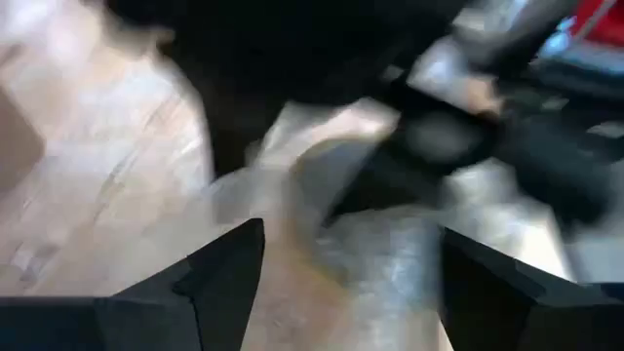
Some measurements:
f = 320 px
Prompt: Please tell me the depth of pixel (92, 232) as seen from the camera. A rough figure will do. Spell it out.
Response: Twenty centimetres

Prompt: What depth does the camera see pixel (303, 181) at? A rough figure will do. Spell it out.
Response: Twenty-five centimetres

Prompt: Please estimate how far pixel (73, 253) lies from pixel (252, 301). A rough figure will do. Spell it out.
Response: Sixteen centimetres

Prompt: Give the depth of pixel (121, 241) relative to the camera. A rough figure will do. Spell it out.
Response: Twenty centimetres

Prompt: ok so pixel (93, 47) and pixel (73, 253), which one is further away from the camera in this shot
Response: Pixel (93, 47)

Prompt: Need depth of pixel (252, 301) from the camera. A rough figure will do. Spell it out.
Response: Nine centimetres

